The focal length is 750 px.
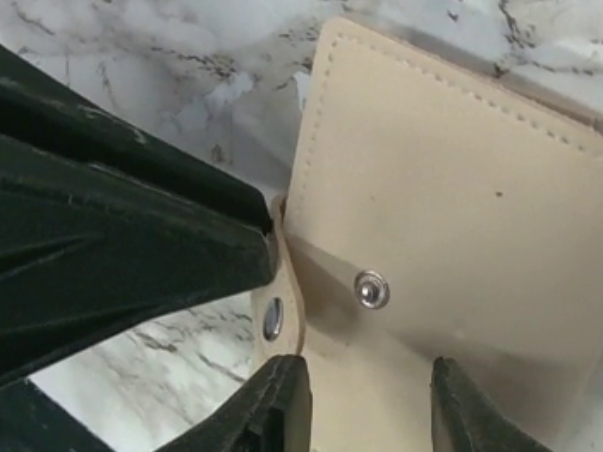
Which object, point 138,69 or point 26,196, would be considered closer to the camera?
point 26,196

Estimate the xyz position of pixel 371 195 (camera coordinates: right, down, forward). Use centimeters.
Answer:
(1.6, -0.7, 16.1)

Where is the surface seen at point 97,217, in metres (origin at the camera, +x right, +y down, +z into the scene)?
(-0.039, -0.001, 0.152)

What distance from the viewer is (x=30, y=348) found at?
0.166 m

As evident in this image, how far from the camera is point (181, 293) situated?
0.167 m

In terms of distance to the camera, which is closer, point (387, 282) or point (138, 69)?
point (387, 282)

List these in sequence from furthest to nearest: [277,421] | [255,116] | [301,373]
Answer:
[255,116], [301,373], [277,421]

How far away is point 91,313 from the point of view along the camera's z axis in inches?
6.58

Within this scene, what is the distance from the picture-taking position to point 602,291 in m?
0.136

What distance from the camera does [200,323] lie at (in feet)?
0.789

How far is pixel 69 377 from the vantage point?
1.007 feet

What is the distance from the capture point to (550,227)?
0.454 feet

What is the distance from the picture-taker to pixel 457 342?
15.6cm

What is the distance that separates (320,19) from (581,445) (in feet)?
0.376

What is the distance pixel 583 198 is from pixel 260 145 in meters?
0.092

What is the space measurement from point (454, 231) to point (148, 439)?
0.177 m

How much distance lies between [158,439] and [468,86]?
0.628ft

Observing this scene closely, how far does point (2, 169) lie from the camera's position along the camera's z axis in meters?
0.140

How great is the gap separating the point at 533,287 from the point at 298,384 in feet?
0.165

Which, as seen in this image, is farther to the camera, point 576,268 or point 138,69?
point 138,69

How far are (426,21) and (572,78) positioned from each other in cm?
3.4

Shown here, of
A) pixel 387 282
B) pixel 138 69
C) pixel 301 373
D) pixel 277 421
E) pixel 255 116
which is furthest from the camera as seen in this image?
pixel 138 69

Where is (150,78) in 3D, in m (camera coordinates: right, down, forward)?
(-0.041, -0.041, 0.220)
